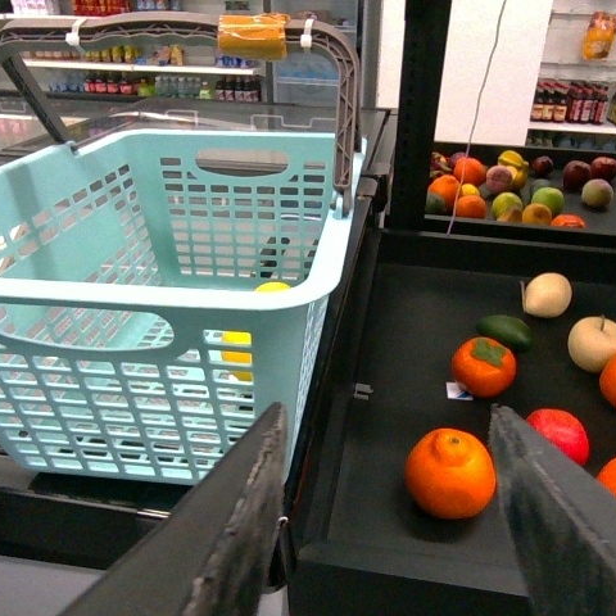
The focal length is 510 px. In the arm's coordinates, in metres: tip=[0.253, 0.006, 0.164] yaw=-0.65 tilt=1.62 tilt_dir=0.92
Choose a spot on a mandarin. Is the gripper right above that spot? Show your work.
Mandarin: pixel (449, 470)
Spot straight below the gripper: below the image
Gap right in the image ≈ 0.107 m
Gap up in the image ≈ 0.289 m
Image right, in the arm's axes = (cos(yaw), sin(yaw)) = (cos(-0.65), sin(-0.65)) = (0.796, -0.605)
Image up, in the arm's axes = (-sin(yaw), cos(yaw)) = (0.605, 0.796)
Move = gap right × image right + gap up × image up = 0.107 × (0.796, -0.605) + 0.289 × (0.605, 0.796) = (0.260, 0.165) m
Target = tip + move = (0.253, 0.006) + (0.260, 0.165) = (0.513, 0.171) m
Distance to move = √(0.260² + 0.165²) = 0.308 m
Lined up (within 0.02 m)? 0.308 ≥ 0.02, so no
